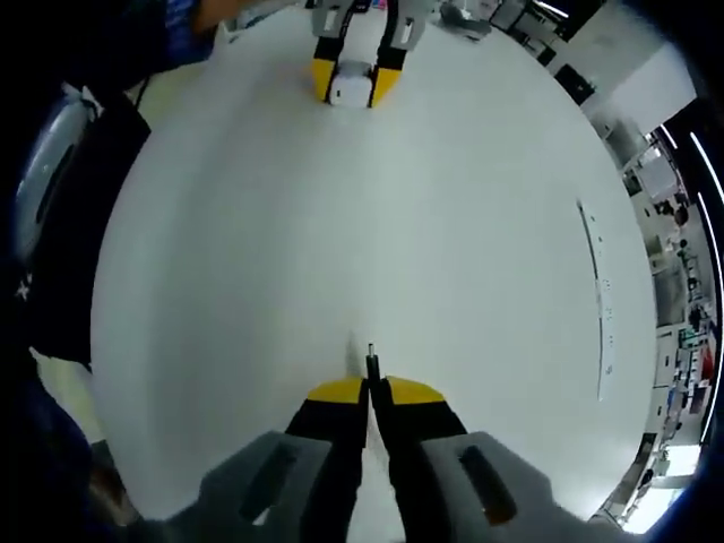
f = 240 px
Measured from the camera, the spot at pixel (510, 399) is 15.5 centimetres away.
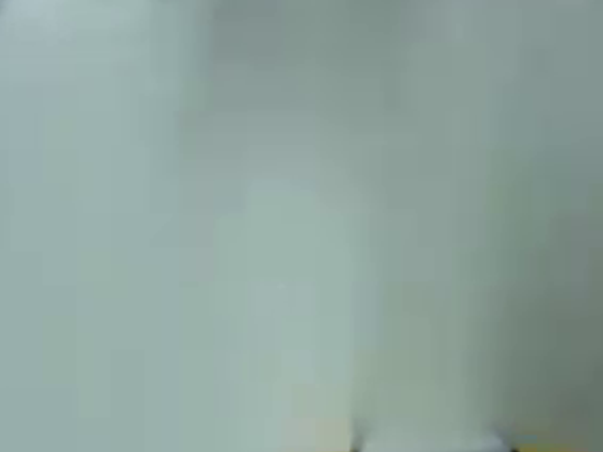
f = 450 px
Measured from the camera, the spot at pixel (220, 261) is 15.2 centimetres away.
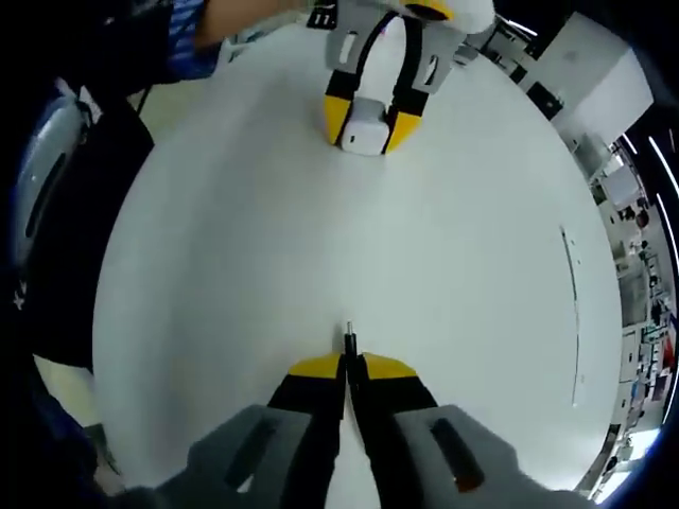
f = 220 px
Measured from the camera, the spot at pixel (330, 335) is 13.0 centimetres away.
